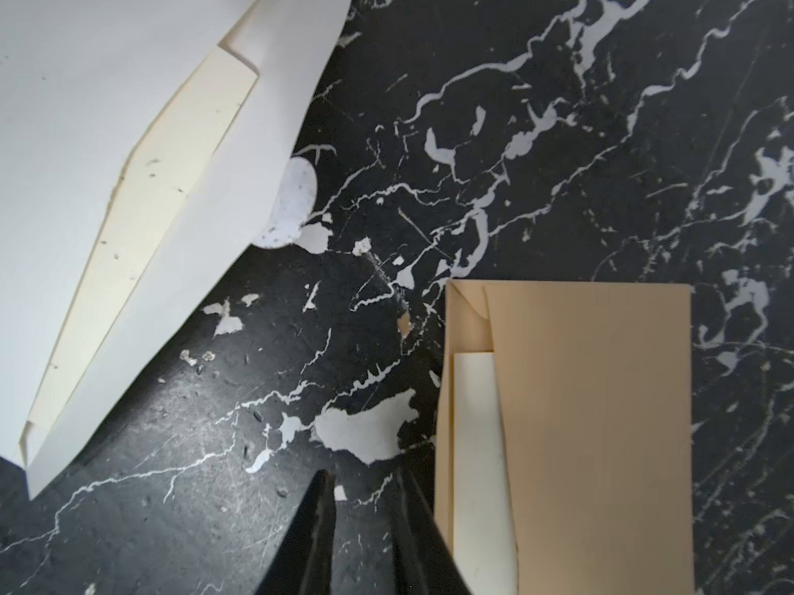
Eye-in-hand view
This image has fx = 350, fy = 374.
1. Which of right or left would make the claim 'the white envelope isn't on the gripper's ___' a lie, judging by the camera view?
left
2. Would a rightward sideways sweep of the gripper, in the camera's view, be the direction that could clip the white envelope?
no
